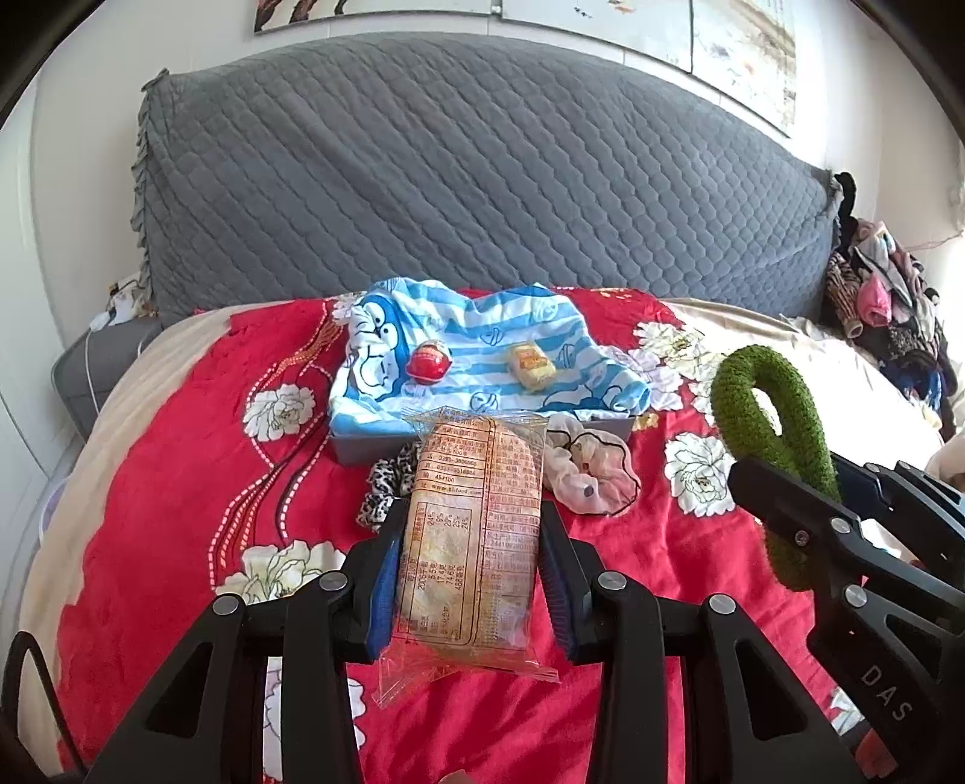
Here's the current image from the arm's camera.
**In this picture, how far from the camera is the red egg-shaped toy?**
That's 41.3 cm.

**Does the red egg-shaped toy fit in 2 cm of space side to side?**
No

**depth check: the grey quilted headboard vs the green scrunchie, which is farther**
I'd go with the grey quilted headboard.

